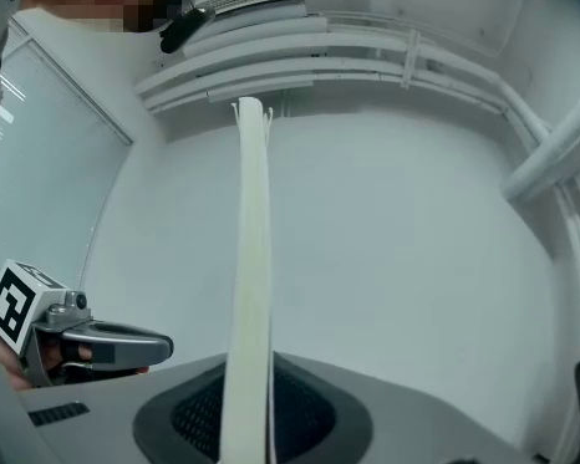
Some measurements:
Camera-to-pixel [346, 297] range in cm?
Answer: 80.2 cm
Pixel [143, 105]: more than 40 cm from the lens or not? (yes/no)
Answer: yes
the camera and pixel [147, 261] more than 51 cm apart? (yes/no)
Answer: yes
What's the distance from my viewpoint to pixel [217, 311] in cm?
Answer: 77.6 cm
please estimate depth for pixel [213, 189]
I need it in cm.
Answer: 110.9 cm
